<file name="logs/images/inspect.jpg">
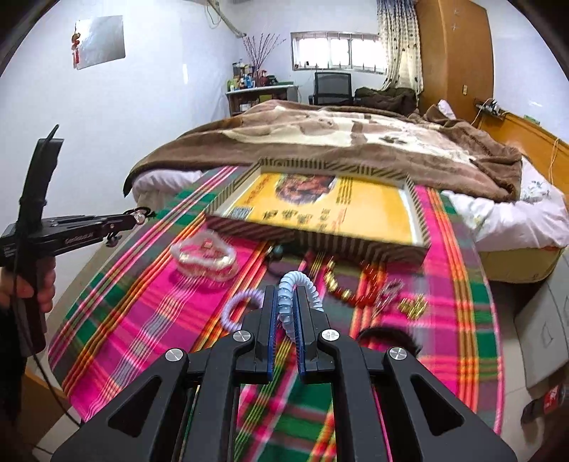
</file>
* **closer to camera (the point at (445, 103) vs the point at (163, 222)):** The point at (163, 222)
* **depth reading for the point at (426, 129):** 115.2 centimeters
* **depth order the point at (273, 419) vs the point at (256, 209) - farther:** The point at (256, 209)
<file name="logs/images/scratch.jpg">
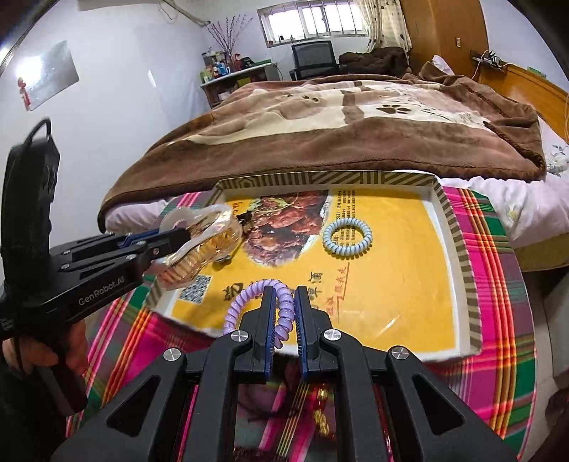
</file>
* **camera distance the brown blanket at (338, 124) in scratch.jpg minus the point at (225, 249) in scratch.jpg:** 40.7 centimeters
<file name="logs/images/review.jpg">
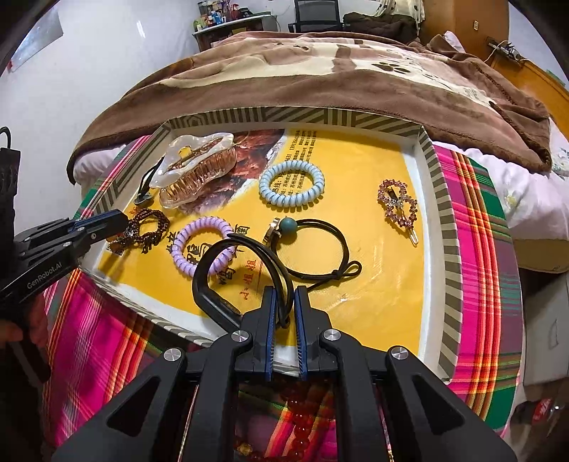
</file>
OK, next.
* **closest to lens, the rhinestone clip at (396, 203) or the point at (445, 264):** The point at (445, 264)
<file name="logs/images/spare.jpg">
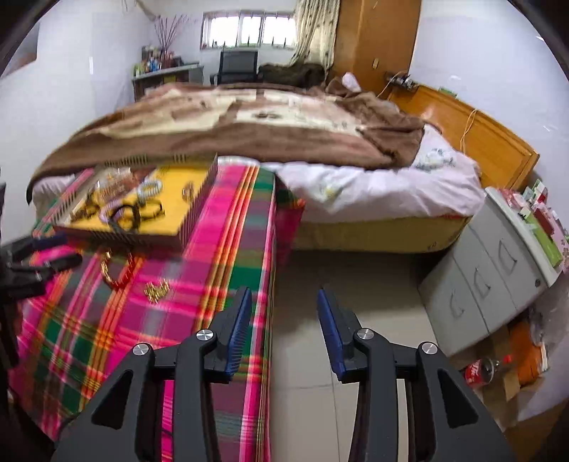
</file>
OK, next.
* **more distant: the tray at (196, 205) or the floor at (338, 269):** The floor
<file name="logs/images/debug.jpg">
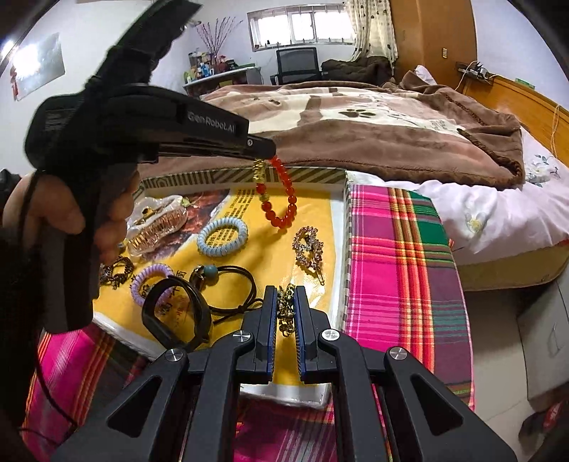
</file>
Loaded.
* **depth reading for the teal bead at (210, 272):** 18.3 centimeters
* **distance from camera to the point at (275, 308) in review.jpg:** 10.3 centimeters
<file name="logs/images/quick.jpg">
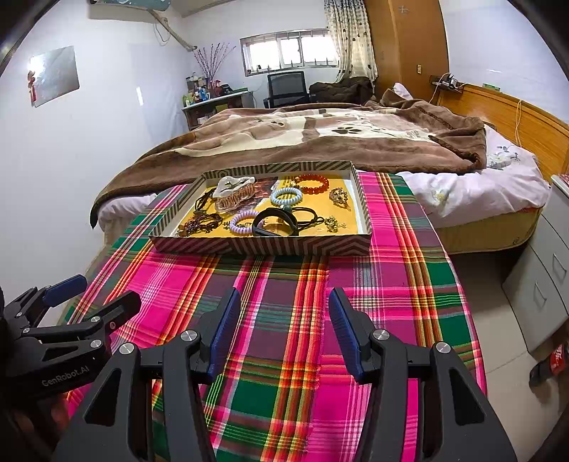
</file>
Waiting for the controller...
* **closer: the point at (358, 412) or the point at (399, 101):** The point at (358, 412)
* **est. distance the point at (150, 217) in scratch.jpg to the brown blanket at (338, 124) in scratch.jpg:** 58.7 centimeters
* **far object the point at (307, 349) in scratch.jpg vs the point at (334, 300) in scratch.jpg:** The point at (334, 300) in scratch.jpg
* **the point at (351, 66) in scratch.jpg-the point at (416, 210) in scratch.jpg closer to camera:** The point at (416, 210) in scratch.jpg
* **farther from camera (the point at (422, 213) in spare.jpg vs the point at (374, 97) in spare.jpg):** The point at (374, 97) in spare.jpg
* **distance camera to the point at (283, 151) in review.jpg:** 21.4 centimeters
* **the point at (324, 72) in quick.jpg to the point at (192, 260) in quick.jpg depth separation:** 167.1 centimeters
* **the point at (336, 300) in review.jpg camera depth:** 13.4 centimeters
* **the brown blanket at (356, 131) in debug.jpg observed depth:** 53.3 centimeters
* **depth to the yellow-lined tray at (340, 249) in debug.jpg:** 19.7 centimeters
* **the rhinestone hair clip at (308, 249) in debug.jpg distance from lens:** 19.4 centimeters
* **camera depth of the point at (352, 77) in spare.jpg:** 141.5 centimeters
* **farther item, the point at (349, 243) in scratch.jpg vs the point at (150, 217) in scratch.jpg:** The point at (150, 217) in scratch.jpg
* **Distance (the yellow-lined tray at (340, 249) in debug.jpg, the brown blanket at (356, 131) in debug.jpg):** 47.9 centimeters
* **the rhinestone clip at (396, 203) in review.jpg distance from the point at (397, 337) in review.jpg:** 10.4 centimeters
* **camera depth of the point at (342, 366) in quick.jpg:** 16.5 centimeters
